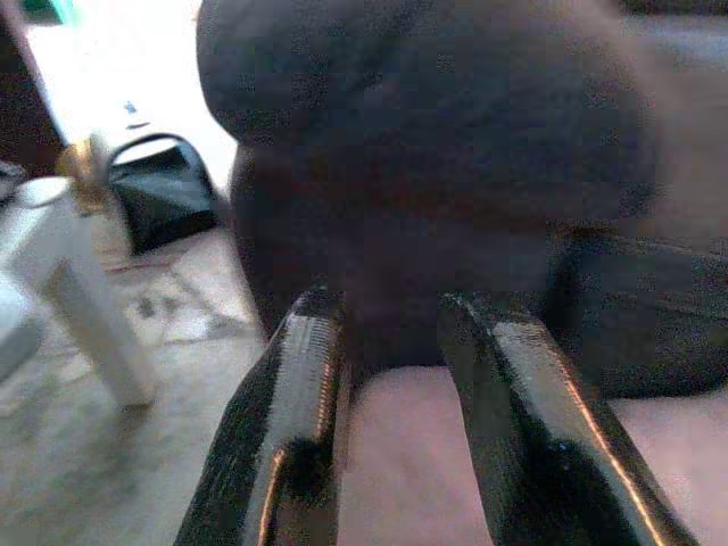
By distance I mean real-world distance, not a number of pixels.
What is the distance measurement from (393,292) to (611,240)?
0.144 m

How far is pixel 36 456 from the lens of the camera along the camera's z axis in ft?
1.953

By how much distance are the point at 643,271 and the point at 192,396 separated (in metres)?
0.603

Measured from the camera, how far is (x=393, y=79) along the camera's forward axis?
176 millimetres

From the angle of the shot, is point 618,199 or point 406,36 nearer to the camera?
point 406,36

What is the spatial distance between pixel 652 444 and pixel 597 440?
324 millimetres

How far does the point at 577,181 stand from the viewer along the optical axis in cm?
21.4

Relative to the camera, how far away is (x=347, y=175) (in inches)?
8.20

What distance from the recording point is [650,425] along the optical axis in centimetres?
32.6

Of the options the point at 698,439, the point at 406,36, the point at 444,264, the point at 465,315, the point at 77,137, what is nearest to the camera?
the point at 465,315

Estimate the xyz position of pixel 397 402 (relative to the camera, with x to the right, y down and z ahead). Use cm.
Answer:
(1.8, 9.2, 32.0)

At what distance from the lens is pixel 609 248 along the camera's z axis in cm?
29.4

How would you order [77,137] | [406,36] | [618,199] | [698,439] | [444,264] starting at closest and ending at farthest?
[406,36], [618,199], [444,264], [698,439], [77,137]

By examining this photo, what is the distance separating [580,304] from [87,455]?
2.083 ft

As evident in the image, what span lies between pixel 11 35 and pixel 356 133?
90.2cm

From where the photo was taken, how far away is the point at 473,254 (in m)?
0.266

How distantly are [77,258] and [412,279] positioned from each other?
38.7 cm

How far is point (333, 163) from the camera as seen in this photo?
20.1 centimetres

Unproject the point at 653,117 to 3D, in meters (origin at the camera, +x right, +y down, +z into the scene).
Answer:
(0.134, -0.073, 0.217)

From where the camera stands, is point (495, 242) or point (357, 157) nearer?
point (357, 157)

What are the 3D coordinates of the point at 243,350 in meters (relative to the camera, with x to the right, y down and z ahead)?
(-0.202, 0.128, 0.726)

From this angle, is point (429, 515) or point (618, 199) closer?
point (618, 199)

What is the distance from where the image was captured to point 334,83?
176mm
